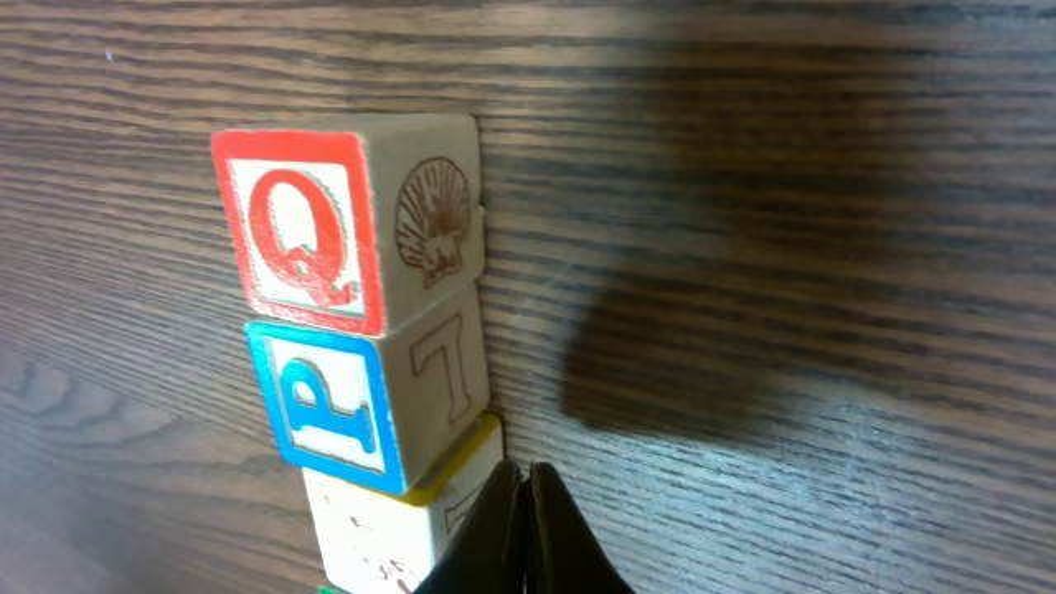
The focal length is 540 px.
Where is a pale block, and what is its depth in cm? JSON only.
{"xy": [372, 398], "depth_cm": 8.5}
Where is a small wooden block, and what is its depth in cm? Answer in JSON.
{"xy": [350, 192], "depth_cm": 7.1}
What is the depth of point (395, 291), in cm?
7.8
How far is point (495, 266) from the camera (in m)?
0.10
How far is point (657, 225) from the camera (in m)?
0.09
